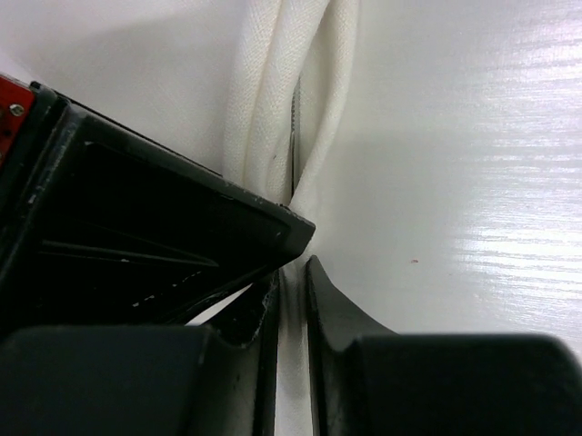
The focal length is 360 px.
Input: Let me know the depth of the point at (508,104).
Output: ~11.3 cm
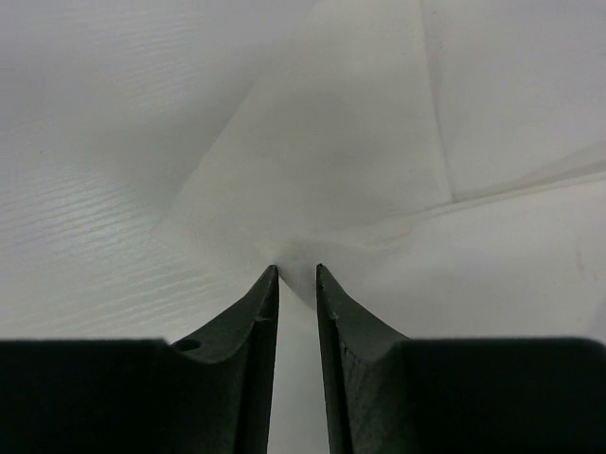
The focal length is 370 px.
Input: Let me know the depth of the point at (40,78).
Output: ~20.0 cm
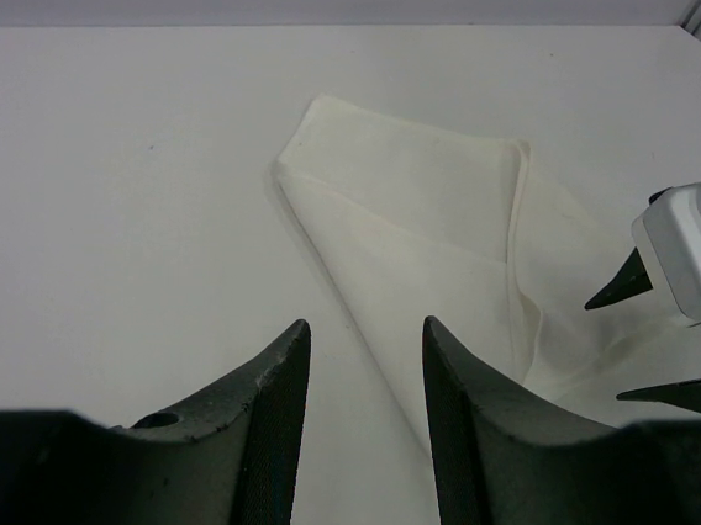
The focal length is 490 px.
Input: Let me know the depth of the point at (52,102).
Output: ~42.1 cm
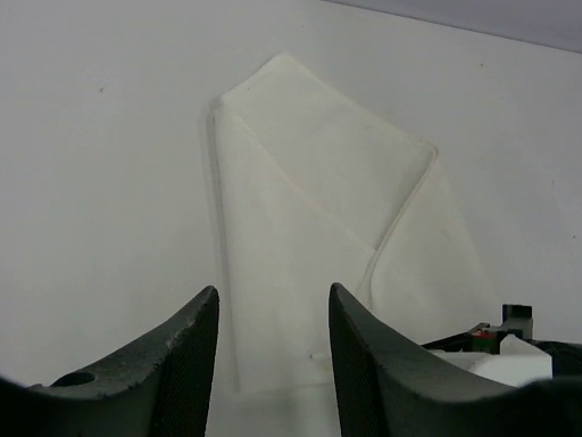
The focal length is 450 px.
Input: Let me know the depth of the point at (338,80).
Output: ~48.7 cm
